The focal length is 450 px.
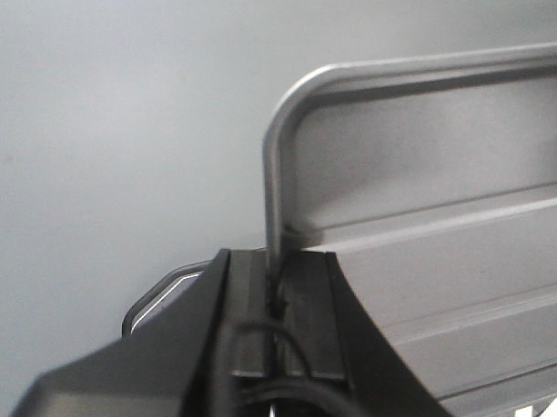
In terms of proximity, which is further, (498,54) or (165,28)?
(165,28)

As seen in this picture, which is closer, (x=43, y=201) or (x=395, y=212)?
(x=395, y=212)

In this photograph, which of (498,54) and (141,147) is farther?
(141,147)

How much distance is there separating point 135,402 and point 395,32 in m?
1.188

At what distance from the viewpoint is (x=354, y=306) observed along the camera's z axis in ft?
0.336

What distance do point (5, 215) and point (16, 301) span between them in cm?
18.7

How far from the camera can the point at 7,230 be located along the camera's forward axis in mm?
946

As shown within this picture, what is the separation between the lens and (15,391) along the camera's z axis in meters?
1.018

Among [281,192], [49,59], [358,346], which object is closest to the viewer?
[358,346]

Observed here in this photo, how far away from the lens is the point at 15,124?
0.989 metres

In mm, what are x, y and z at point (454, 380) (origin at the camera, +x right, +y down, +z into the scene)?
(84, 82, 223)

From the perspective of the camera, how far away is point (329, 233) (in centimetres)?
16.1

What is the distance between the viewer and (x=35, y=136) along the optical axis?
918 millimetres

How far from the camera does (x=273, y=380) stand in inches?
3.51

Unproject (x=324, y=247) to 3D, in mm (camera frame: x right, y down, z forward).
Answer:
(16, 14, 158)

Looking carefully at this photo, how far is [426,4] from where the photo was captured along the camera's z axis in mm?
1016

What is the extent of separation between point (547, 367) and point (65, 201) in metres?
0.908

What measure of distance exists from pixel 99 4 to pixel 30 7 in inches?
5.61

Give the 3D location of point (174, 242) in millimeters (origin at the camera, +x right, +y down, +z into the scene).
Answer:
(-233, 75, 1004)

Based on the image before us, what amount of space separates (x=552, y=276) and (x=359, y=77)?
142mm

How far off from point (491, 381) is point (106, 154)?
0.869 metres

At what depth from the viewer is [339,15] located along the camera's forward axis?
103.2cm

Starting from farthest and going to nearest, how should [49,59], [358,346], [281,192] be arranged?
[49,59], [281,192], [358,346]
